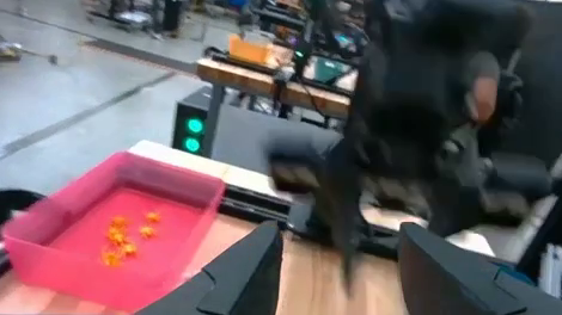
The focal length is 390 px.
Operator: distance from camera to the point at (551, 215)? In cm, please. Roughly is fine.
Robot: The camera is 58 centimeters from the point at (551, 215).
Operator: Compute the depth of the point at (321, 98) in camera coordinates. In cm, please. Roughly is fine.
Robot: Looks like 162 centimeters.
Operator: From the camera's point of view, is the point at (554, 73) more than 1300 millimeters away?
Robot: yep
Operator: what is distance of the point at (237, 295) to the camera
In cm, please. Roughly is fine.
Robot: About 6 centimeters.
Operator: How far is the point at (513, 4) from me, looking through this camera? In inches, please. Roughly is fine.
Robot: The point at (513, 4) sits about 9 inches away.
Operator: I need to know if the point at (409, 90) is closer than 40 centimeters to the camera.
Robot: yep
